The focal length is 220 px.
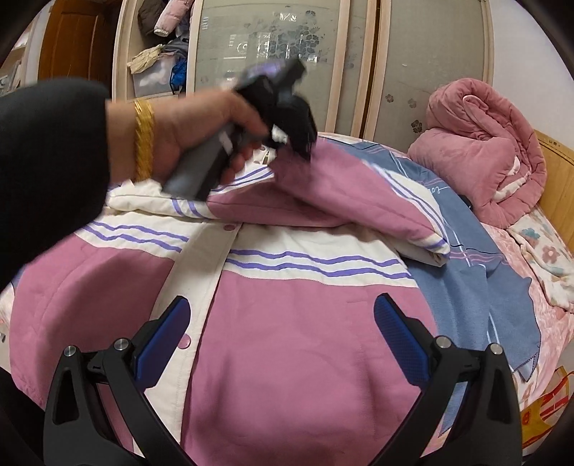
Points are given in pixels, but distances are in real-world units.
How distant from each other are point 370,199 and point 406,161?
676 millimetres

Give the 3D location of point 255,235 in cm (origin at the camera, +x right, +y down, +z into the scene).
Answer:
(-3.6, 0.1, 27.9)

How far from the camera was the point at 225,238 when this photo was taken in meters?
0.267

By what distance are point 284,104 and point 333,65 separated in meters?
1.004

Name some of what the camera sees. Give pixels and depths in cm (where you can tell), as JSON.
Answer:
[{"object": "pink-and-cream jacket", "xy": [287, 323], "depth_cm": 17.9}, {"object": "pink quilt", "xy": [484, 151]}]

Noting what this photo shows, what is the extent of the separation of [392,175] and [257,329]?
13.10 inches

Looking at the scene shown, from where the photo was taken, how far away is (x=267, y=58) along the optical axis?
84.9 centimetres

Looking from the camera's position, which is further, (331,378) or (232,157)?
(232,157)

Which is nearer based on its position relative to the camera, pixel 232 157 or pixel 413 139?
pixel 232 157

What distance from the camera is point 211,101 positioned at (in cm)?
14.7

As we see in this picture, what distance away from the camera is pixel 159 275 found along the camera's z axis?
0.202 meters

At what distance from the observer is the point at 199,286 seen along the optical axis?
20.2 centimetres

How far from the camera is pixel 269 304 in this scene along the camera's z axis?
19.3 cm

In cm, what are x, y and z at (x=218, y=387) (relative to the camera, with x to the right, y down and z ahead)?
(-5.1, 11.9, 13.6)

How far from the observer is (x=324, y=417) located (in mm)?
121

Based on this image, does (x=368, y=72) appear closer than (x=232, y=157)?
No

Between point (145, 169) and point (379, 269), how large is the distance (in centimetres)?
24.9

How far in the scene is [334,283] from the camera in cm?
21.7
